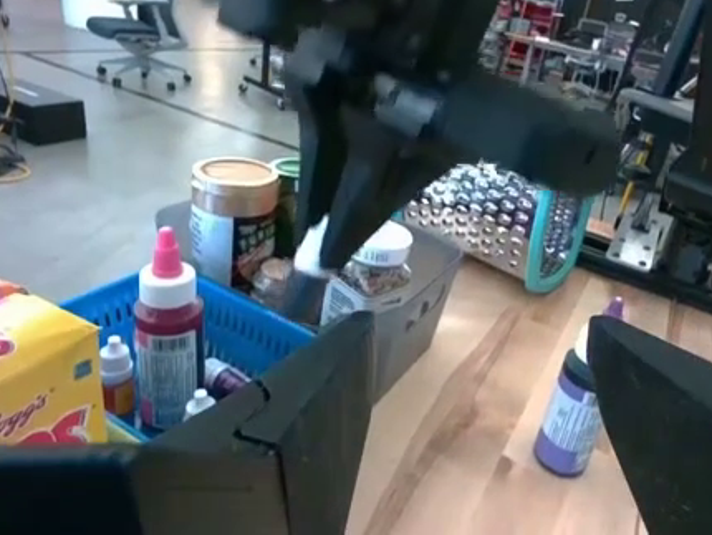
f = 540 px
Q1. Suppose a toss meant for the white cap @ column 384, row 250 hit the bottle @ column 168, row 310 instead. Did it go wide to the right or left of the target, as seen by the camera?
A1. left

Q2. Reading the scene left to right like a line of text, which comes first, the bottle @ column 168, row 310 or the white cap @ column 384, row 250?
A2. the bottle

